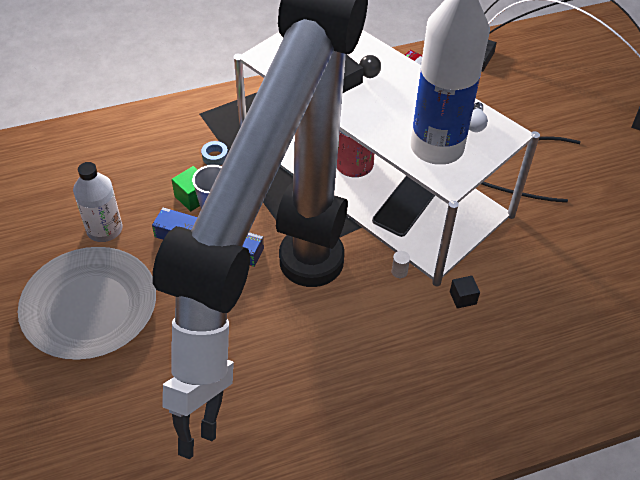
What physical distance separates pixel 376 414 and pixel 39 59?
1.962 metres

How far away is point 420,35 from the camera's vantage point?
2838mm

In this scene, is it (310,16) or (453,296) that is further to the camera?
(453,296)

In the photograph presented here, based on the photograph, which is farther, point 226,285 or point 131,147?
point 131,147

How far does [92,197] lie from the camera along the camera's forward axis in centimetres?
139.0

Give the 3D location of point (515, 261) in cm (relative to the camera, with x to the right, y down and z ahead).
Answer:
(34.3, 3.8, 146.4)

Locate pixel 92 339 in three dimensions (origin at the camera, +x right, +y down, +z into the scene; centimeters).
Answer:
(-36.7, 16.1, 134.5)

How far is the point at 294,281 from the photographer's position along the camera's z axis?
4.650 ft

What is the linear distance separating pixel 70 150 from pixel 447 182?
0.756 m

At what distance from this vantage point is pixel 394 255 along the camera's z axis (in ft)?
4.645

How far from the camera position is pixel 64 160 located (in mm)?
1599

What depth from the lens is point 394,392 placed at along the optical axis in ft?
4.263

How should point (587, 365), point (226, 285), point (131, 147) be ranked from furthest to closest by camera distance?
point (131, 147) → point (587, 365) → point (226, 285)

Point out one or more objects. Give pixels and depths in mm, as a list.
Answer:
- cube (464,291): 1378 mm
- cylinder (400,264): 1407 mm

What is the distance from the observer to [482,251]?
4.845ft

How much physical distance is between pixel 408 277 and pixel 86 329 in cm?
54.5

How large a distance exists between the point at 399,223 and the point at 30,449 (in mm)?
712

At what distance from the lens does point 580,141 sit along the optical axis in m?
1.644
